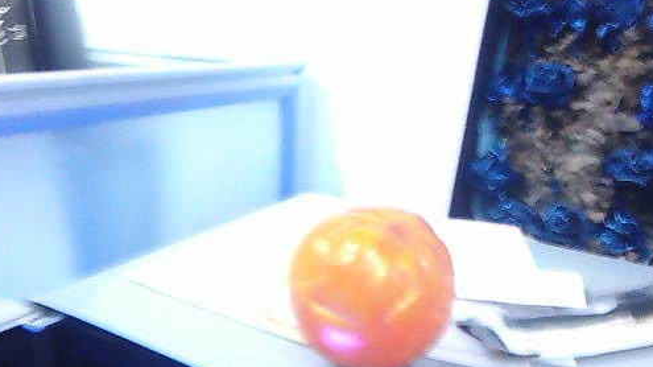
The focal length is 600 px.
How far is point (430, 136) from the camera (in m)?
0.835
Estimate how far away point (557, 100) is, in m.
0.634
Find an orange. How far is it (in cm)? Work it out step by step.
Pixel: (373, 289)
Edges: (289, 296), (453, 283)
Apparent size = √((453 − 289)² + (296 − 283)²) = 165 px
Physical size ≈ 7.3 cm
Depth = focal length × physical size / apparent size = 600 × 7.3 / 165 = 26.5 cm
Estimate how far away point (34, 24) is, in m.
0.610
